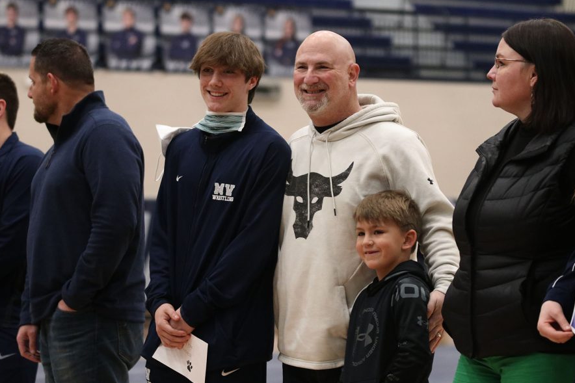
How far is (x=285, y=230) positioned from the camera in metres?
4.23

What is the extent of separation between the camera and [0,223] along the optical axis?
5597mm

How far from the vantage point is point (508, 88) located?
354 cm

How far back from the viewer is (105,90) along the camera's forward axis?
49.4ft

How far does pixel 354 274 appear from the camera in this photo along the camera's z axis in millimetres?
4098

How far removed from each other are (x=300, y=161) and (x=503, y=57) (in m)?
0.95

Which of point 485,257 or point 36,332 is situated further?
point 36,332

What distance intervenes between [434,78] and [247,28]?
91.7 inches

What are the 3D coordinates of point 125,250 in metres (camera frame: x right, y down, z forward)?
(-0.55, 0.20, 4.68)

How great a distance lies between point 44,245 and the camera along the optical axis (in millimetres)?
4657

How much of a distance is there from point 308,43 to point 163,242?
797 mm

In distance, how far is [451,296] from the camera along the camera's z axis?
11.7ft

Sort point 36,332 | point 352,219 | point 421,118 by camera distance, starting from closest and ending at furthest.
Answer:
point 352,219, point 36,332, point 421,118

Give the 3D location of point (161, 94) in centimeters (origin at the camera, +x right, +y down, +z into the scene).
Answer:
(-140, -108, 1533)

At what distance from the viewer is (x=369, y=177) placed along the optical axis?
163 inches

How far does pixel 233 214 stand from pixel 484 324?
106 centimetres

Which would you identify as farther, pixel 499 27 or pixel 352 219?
pixel 499 27

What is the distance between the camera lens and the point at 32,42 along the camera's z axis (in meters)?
15.2

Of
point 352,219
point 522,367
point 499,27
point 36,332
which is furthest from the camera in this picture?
point 499,27

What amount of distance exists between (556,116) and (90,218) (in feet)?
6.19

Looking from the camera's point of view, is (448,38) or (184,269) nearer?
(184,269)

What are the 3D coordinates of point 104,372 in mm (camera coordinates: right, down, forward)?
(-610, 605, 4595)

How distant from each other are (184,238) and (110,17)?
11.9 metres
